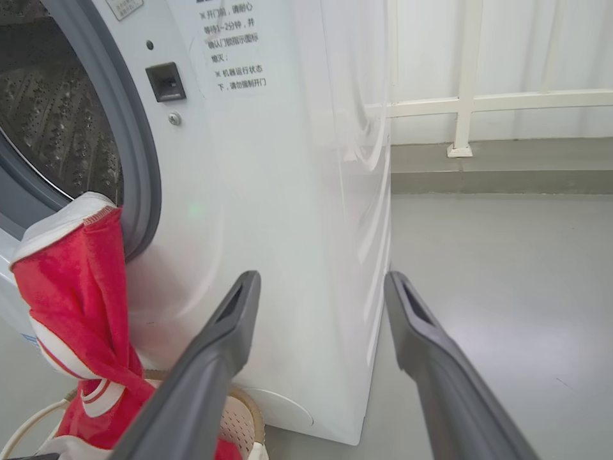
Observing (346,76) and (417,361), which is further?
(346,76)

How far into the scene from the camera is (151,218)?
27.9 cm

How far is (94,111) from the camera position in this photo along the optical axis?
60.9 cm

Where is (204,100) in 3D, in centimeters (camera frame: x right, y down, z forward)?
(-5.7, -7.2, 18.3)

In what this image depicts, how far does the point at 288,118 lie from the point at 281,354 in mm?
228

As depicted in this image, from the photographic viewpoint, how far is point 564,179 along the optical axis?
33.47 inches

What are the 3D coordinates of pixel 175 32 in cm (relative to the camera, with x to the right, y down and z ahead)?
(-7.5, -11.2, 18.6)

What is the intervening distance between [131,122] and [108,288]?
14.7cm

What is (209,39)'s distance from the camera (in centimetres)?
16.5

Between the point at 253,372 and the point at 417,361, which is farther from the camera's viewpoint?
the point at 253,372

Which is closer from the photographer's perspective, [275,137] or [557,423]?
[275,137]

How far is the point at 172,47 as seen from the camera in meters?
0.192

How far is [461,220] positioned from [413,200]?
0.180 metres

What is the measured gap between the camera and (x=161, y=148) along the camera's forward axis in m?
0.235

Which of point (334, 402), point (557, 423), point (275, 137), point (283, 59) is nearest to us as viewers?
point (283, 59)

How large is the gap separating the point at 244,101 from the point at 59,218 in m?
0.244

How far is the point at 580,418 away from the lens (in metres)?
0.385

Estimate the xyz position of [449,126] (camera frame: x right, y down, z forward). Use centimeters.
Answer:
(46.7, -33.8, 103.8)

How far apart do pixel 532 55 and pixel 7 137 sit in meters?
1.167

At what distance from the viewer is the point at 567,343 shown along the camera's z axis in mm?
486

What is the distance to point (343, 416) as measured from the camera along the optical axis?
0.344m

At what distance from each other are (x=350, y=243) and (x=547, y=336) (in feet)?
1.526

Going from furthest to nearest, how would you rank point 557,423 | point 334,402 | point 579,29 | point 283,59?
point 579,29, point 557,423, point 334,402, point 283,59
